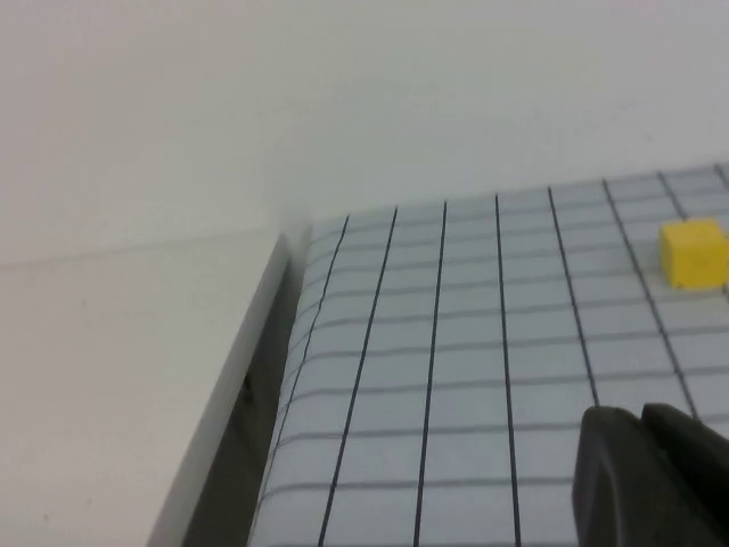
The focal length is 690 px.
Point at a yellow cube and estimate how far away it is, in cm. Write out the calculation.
Location: (691, 244)
Endpoints: (694, 219), (694, 287)
Size in the image = 287 - 219 = 68 px
True size ≈ 4.8 cm
Distance from the camera = focal length × true size / size in the image = 690 × 4.8 / 68 = 48.7 cm
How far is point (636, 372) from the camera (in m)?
0.409
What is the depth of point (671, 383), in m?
0.395
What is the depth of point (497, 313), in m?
0.491
